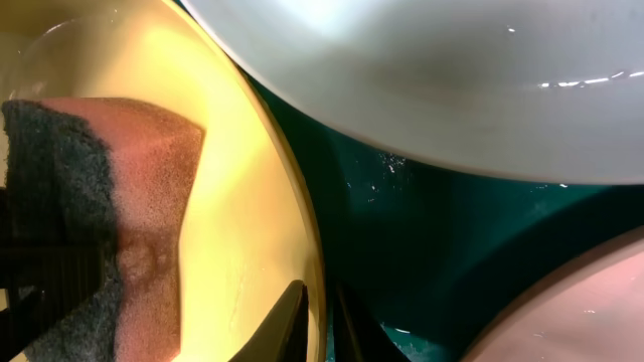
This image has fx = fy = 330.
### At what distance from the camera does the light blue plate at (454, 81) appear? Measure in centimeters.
7.7 cm

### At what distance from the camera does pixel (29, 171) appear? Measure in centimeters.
8.9 cm

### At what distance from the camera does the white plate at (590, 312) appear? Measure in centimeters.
7.6 cm

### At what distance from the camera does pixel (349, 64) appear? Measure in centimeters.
8.1 cm

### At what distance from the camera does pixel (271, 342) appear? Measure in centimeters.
6.0 cm

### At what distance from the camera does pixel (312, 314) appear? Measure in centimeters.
9.9 cm

